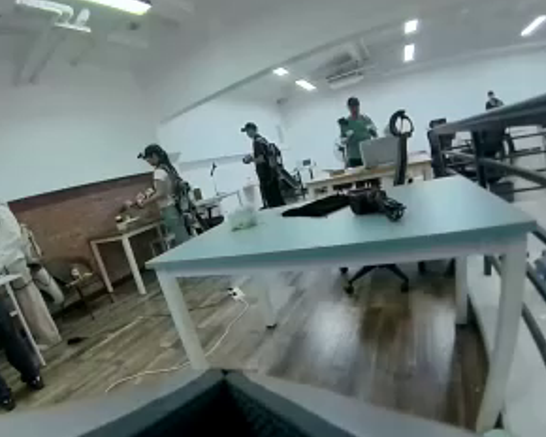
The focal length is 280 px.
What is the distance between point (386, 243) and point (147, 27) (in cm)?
401.0

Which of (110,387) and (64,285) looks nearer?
(110,387)

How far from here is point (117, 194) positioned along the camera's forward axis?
3396mm

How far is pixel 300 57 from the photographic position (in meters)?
3.039

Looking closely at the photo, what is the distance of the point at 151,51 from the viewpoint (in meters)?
3.684

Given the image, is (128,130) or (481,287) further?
(128,130)

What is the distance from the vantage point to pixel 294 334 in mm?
1611

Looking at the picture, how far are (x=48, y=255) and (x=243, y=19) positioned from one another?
3.586 m

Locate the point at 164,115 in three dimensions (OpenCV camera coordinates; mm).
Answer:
(-1553, -1540, 3886)

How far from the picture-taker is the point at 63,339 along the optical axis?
6.458 ft

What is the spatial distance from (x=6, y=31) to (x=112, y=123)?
173.1 cm

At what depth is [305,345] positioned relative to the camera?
1.484 m

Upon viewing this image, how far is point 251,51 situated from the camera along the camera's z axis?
10.367 feet

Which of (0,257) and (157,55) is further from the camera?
(157,55)

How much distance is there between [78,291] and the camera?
2.538 metres

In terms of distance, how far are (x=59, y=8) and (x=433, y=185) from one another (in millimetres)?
2850

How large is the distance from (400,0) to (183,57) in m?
2.722

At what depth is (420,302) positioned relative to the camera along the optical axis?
1631 mm

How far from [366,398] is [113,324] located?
210.1 centimetres

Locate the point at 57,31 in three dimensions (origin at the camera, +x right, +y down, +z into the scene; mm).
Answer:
(-1815, -1713, 1829)

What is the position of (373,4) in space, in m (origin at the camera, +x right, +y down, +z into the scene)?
(1.078, -2.139, 2.516)

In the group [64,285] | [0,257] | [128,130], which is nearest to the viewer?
[0,257]

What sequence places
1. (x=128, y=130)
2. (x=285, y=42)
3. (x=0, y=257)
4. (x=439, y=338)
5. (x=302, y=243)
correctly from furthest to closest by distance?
(x=128, y=130), (x=285, y=42), (x=0, y=257), (x=439, y=338), (x=302, y=243)
